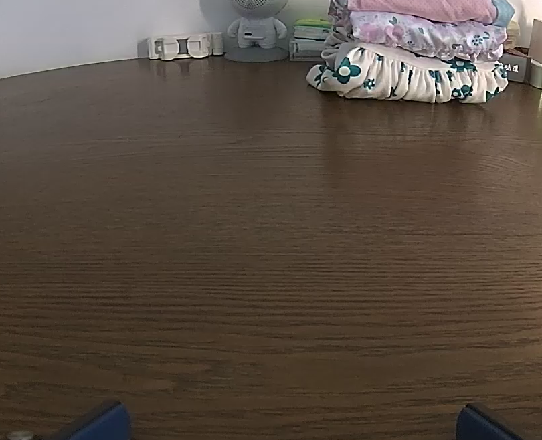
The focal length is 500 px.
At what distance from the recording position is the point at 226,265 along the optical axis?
0.192 meters

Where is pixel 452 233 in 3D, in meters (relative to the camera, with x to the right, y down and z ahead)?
(0.082, 0.005, 0.216)

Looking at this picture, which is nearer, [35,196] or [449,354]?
[449,354]

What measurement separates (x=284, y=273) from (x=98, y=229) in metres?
0.093

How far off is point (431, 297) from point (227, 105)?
25.4 centimetres

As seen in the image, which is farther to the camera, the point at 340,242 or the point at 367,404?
the point at 340,242

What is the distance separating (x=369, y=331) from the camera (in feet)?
0.532

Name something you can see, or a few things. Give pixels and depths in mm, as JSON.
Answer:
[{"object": "table", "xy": [269, 236], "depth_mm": 210}]

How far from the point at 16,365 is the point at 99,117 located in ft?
0.912

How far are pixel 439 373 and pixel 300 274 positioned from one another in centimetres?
6.5

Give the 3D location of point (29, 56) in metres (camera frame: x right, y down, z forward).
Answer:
(-0.368, -0.261, 0.672)

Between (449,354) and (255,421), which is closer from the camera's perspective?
(255,421)

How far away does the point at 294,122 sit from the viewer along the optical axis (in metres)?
0.343

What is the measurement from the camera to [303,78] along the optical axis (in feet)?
1.523

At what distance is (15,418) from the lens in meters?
0.126

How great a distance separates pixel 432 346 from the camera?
15.6 centimetres

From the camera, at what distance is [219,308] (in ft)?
0.559

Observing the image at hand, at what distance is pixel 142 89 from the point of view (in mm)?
460
